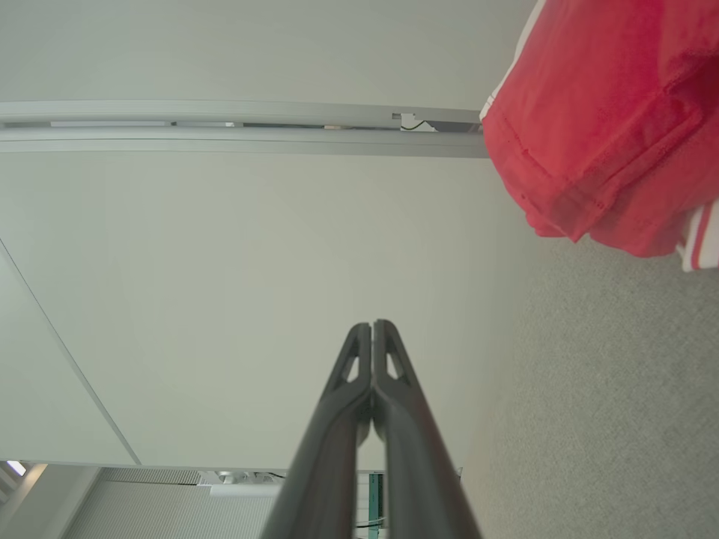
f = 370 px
* **more remote of point x=281, y=272 and point x=707, y=207:** point x=281, y=272
* **point x=253, y=373 or point x=264, y=19 in front:** point x=264, y=19
* **point x=223, y=293/point x=435, y=386 closer to camera:** point x=223, y=293
* **distance camera to point x=248, y=39 (meters):** 0.523
